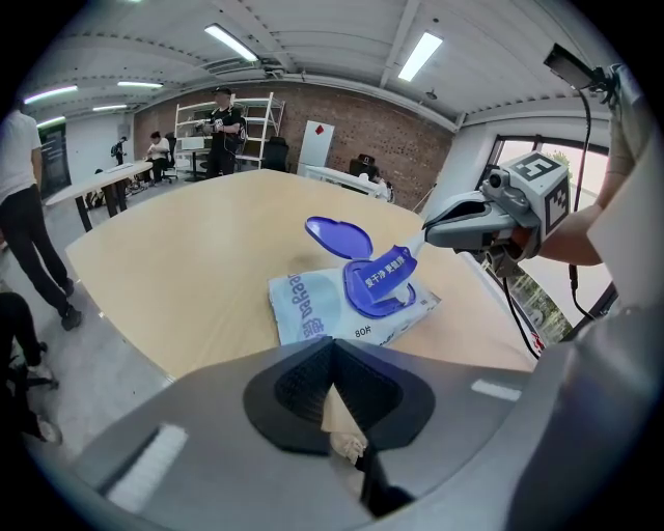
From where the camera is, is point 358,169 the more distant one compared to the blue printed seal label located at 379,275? yes
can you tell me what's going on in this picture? a gripper is pulling at the blue seal label on an open pack of wipes on a wooden table, in a big room with a few people in the background.
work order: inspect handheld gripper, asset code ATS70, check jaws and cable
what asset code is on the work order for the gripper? the asset code is ATS70.
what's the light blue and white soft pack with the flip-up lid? it looks like a pack of wipes.
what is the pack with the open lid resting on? it's resting on the light wooden table.
